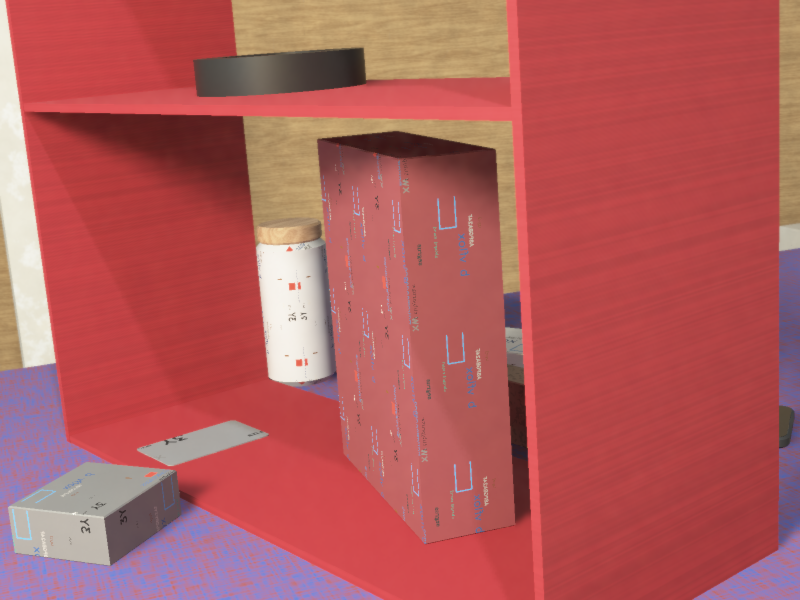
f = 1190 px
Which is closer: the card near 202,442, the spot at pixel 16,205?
card near 202,442
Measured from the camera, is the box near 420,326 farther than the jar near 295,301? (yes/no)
No
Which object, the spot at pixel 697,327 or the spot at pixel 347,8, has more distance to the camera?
spot at pixel 347,8
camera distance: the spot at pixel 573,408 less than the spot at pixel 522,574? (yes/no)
Yes
